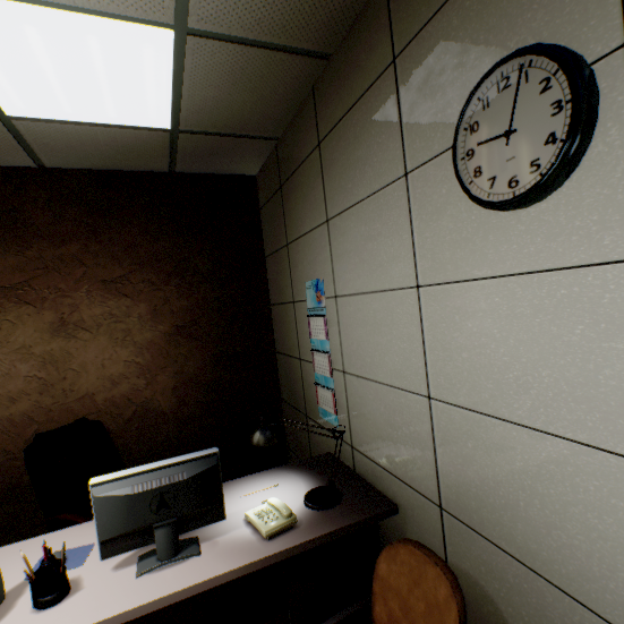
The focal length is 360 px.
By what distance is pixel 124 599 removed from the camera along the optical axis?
141cm

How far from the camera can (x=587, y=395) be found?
969 mm

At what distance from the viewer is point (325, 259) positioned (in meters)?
2.40

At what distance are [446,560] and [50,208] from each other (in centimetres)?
368

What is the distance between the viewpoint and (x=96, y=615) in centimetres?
135

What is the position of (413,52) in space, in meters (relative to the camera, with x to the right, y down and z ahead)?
(0.41, -1.03, 1.43)

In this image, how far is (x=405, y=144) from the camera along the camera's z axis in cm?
153

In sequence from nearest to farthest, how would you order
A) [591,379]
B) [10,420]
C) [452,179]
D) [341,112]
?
[591,379], [452,179], [341,112], [10,420]

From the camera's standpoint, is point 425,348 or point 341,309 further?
point 341,309

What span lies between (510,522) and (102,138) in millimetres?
3305

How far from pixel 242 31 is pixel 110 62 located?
2.39ft

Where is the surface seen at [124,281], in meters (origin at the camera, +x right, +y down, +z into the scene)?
(-1.66, -0.27, 3.24)

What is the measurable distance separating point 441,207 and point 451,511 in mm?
1258

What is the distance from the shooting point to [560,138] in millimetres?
919

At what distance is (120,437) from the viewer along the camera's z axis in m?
3.20

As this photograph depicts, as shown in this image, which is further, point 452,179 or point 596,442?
point 452,179

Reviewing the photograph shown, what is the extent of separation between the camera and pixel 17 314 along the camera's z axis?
9.67ft

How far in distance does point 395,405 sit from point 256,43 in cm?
201

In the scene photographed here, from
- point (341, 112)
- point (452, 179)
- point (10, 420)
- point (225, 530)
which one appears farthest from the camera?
point (10, 420)

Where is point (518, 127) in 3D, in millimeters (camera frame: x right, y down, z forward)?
(588, -526, 1019)

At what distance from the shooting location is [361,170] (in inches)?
73.7

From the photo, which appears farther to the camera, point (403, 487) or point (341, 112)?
point (341, 112)

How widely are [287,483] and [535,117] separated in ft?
6.90
